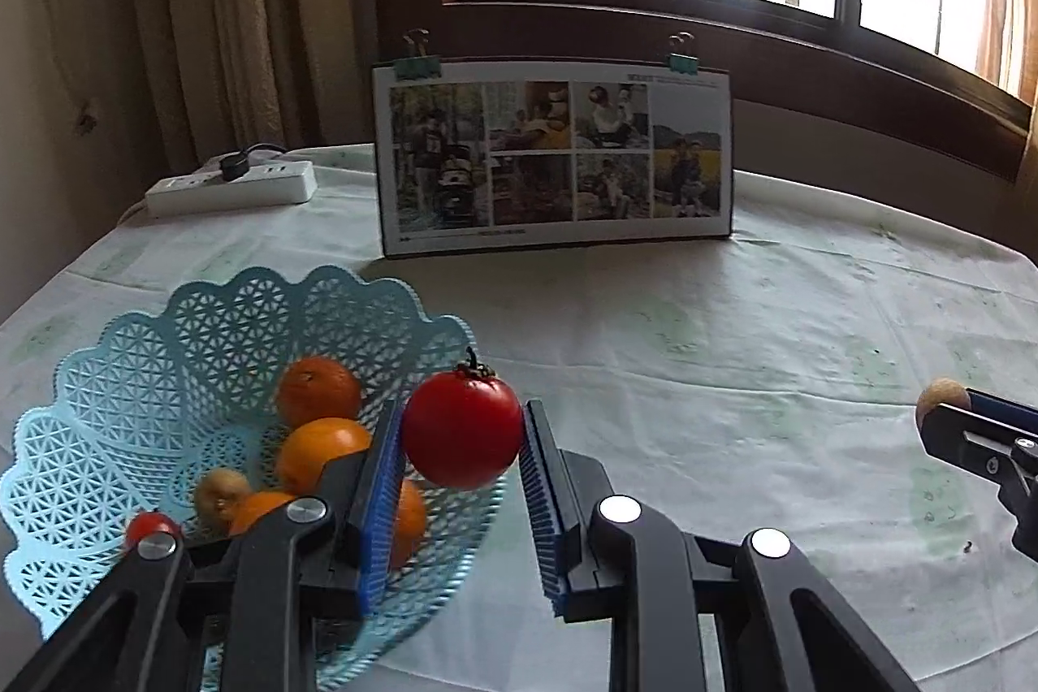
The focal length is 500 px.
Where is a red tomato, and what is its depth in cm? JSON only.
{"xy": [462, 430], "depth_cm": 10.2}
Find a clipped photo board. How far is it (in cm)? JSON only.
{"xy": [558, 166], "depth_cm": 35.8}
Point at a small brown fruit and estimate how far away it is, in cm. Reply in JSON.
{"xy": [221, 487], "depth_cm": 17.1}
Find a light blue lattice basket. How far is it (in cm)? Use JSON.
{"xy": [140, 378], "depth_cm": 21.9}
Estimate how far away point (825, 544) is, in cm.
15.6
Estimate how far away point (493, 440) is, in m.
0.102
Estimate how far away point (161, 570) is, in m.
0.056
